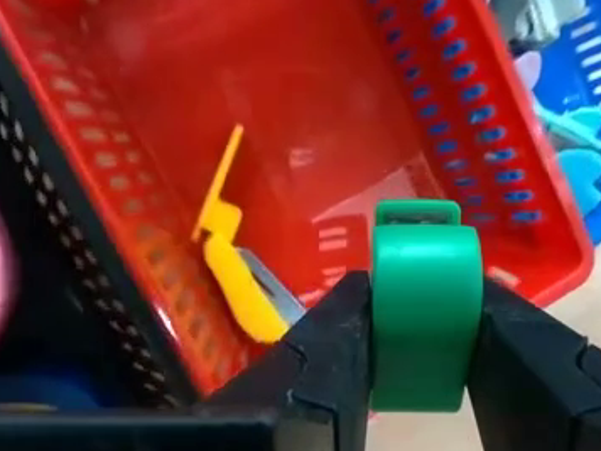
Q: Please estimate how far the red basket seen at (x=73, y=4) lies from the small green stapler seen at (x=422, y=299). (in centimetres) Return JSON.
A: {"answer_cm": 14}
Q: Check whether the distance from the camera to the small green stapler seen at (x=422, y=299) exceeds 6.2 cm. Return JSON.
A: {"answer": true}
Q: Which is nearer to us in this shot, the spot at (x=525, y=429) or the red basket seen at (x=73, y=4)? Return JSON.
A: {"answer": "spot at (x=525, y=429)"}
